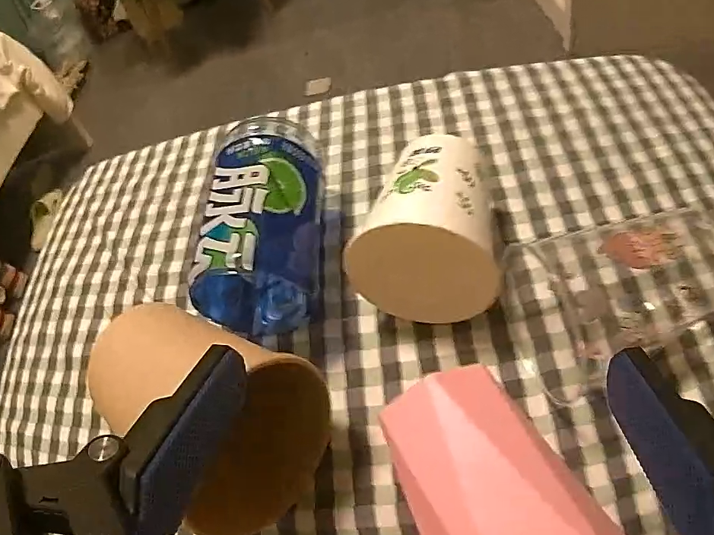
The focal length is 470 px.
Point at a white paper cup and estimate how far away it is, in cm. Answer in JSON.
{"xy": [420, 258], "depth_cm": 20.2}
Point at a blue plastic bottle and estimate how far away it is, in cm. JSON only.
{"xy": [255, 278], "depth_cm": 19.4}
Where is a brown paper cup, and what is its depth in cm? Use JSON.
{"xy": [149, 346], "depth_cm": 16.0}
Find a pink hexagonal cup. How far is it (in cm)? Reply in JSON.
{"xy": [512, 532], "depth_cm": 12.0}
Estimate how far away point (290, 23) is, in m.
1.666
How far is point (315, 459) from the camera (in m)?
0.189
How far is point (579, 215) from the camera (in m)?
0.267
